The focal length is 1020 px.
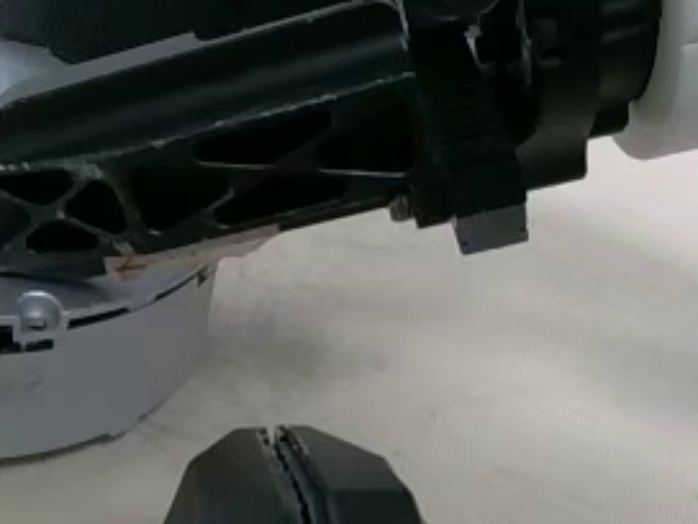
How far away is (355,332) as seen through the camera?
20.2 centimetres

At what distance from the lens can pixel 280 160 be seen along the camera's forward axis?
4.50 inches

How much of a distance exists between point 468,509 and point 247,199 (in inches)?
3.10

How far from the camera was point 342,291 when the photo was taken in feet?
0.694

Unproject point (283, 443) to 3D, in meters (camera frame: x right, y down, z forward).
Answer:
(-0.006, 0.017, 0.093)

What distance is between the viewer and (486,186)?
0.378ft

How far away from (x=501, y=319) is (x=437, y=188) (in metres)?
0.104

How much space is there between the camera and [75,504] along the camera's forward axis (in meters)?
0.149

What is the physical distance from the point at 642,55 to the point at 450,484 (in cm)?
8.0

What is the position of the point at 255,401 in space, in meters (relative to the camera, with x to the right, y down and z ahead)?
(-0.017, 0.025, 0.179)

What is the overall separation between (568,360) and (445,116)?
11.1 centimetres

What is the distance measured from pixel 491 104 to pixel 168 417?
84mm

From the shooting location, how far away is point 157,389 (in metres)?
0.165

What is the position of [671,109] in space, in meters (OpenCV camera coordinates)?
(0.038, -0.018, 0.132)

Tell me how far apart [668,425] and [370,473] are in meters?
0.139

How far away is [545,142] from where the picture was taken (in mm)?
126

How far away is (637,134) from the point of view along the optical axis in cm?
14.0

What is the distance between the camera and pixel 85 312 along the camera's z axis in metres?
0.139
